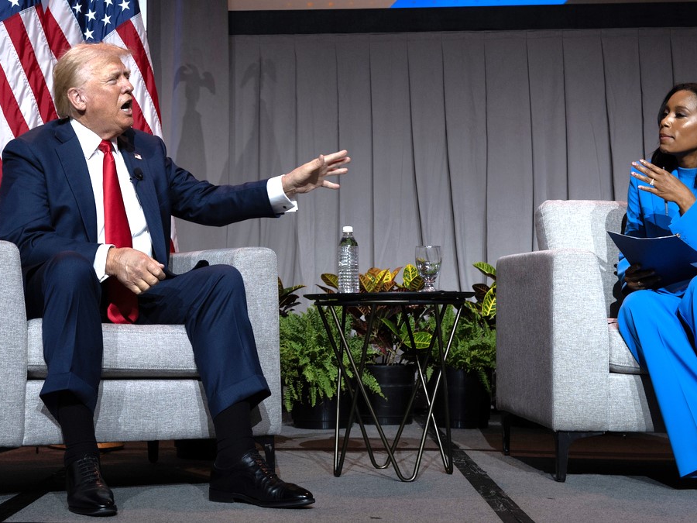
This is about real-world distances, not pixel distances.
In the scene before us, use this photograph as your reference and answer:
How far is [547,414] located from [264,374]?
78cm

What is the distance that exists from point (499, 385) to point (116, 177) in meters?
1.39

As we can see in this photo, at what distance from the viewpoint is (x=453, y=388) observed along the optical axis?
3684 mm

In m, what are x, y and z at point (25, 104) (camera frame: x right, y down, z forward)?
(-1.37, -0.66, 3.62)

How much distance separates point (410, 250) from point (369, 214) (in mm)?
346

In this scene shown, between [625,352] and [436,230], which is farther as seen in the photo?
[436,230]

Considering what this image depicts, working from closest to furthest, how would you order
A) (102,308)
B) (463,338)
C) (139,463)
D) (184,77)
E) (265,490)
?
1. (265,490)
2. (102,308)
3. (139,463)
4. (463,338)
5. (184,77)

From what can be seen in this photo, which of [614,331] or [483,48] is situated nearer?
[614,331]

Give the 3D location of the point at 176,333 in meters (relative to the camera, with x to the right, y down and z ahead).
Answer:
(-0.43, 0.18, 2.11)

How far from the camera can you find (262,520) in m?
1.77

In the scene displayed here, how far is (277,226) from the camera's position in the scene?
5251 millimetres

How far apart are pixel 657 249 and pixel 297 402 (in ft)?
6.50

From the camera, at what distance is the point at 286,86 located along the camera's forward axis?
5299mm

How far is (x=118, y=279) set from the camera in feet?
7.00

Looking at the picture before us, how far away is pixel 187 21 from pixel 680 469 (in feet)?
13.5

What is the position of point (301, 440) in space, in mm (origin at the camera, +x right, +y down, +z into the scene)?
(-181, 694, 3261)

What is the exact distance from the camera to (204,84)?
516 cm

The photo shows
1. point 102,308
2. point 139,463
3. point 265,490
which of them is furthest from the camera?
point 139,463

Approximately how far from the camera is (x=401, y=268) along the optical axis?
16.5 feet

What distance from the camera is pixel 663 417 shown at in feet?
6.86

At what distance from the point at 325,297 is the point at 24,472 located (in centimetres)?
103

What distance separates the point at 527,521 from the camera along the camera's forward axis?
176 cm
